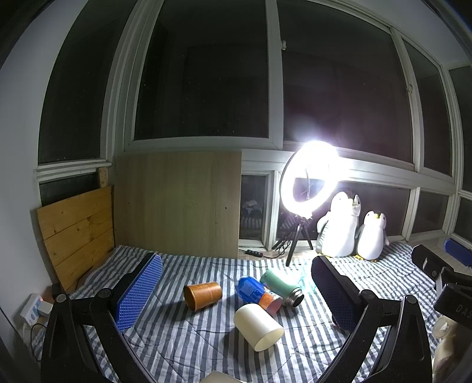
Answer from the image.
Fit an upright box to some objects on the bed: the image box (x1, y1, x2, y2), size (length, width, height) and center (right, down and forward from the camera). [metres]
- white cup: [233, 304, 284, 352]; [0.099, 0.066, 0.073]; [0.042, 0.296, 0.304] m
- brown cup: [183, 282, 222, 311]; [0.097, 0.055, 0.070]; [-0.083, 0.273, 0.406] m

